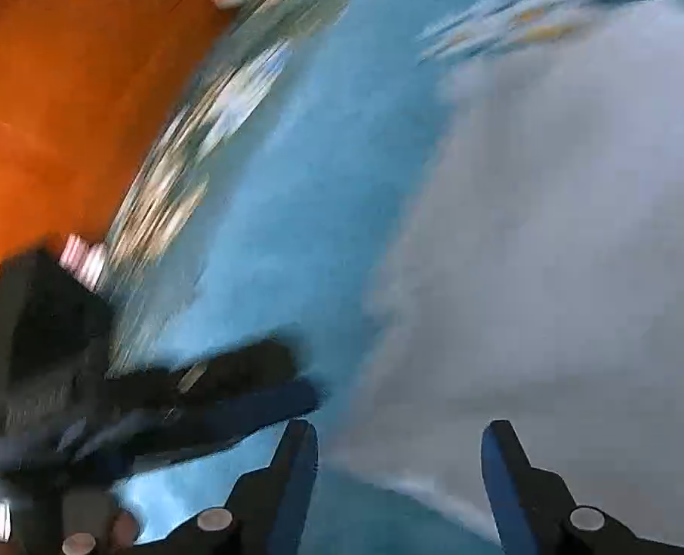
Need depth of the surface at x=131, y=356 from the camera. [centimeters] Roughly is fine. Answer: around 49 cm
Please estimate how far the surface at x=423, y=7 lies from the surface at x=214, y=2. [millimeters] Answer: around 819 mm
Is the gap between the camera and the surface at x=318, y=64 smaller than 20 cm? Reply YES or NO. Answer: NO
